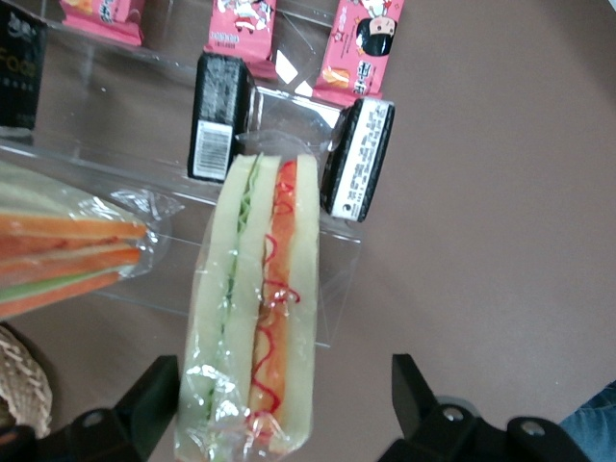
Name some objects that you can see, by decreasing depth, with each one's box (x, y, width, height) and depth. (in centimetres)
woven basket: [0, 325, 52, 113], 34.7 cm
clear plastic tray: [0, 0, 361, 346], 34.6 cm
pink snack packet: [313, 0, 91, 107], 28.5 cm
pink snack packet: [204, 0, 73, 79], 28.0 cm
black packaged snack: [0, 0, 47, 136], 22.6 cm
black packaged snack: [321, 97, 74, 125], 22.5 cm
black packaged snack: [188, 52, 66, 130], 21.4 cm
wrapped sandwich: [0, 162, 146, 156], 17.0 cm
wrapped sandwich: [175, 155, 145, 307], 14.4 cm

